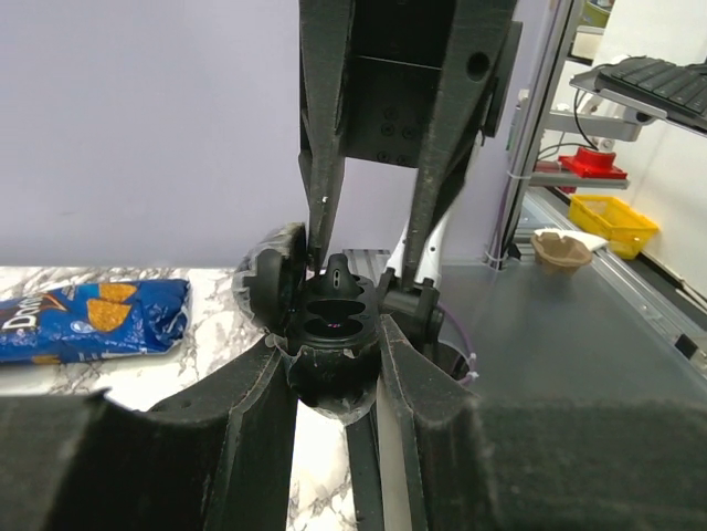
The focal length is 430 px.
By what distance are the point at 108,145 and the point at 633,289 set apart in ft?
3.147

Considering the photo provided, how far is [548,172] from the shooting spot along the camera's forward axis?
131.5 centimetres

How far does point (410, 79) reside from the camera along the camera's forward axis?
17.9cm

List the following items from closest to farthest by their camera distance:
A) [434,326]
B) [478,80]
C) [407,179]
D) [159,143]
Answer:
1. [478,80]
2. [434,326]
3. [159,143]
4. [407,179]

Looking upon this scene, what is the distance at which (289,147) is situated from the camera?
709 millimetres

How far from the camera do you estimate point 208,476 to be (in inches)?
2.16

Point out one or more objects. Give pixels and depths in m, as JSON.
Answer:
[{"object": "case", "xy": [331, 343], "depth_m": 0.100}]

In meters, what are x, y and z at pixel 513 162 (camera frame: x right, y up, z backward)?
(0.273, 0.190, -0.752)

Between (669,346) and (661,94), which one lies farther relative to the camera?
(669,346)

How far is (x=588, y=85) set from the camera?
0.556 metres

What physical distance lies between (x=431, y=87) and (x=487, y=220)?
2.246 feet

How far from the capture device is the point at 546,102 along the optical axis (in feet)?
2.276

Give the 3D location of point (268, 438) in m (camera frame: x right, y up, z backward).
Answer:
(-0.018, -0.034, -0.087)

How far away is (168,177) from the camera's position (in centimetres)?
71.4

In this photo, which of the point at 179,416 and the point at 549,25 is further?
the point at 549,25

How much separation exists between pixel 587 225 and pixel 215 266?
250.2 centimetres

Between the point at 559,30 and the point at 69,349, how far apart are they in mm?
804

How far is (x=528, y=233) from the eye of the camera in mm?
970
